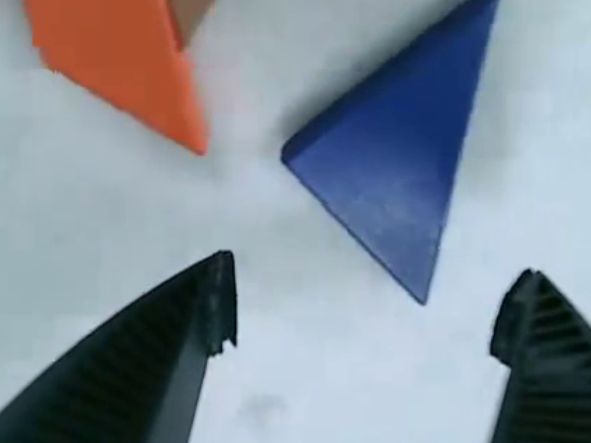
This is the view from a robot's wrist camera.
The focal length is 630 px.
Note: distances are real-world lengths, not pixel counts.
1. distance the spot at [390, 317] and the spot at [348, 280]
about 14mm
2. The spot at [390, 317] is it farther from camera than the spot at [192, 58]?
yes
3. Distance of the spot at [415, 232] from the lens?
about 135mm
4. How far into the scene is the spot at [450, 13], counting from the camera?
about 117mm
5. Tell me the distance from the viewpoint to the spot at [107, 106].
about 129mm
